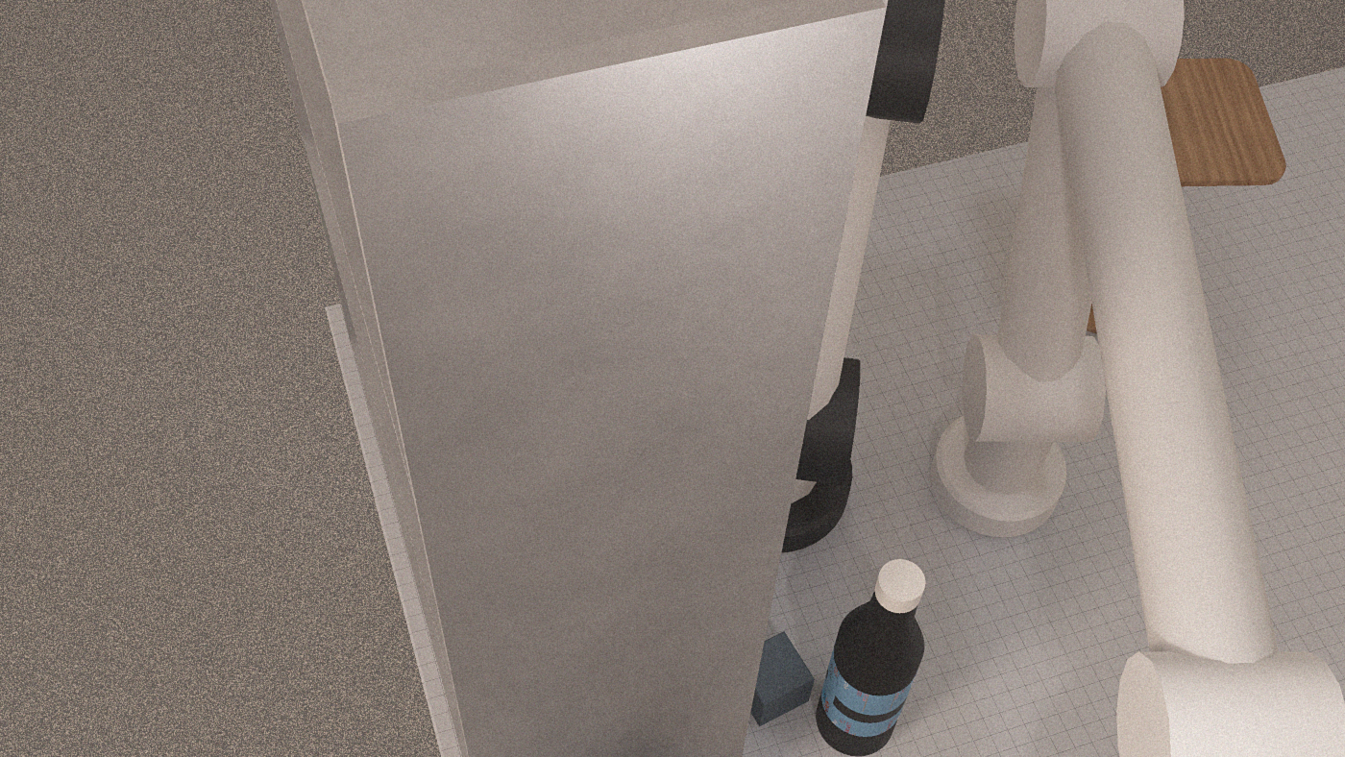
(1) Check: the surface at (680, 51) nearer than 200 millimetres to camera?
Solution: Nope
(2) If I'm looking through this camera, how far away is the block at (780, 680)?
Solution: 1150 millimetres
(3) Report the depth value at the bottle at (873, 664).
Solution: 1043 millimetres
